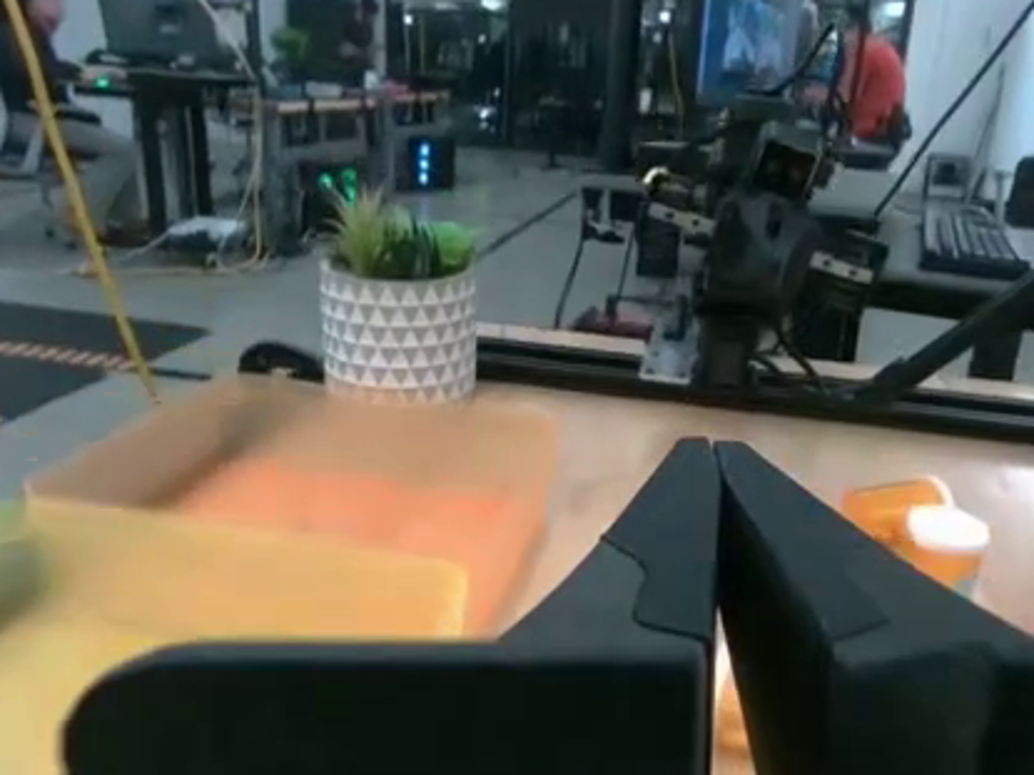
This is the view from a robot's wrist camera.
Along its longest axis, how long is the green plant @ (x=399, y=247), in cm? Answer in a sentence. Answer: It's 11.1 centimeters long.
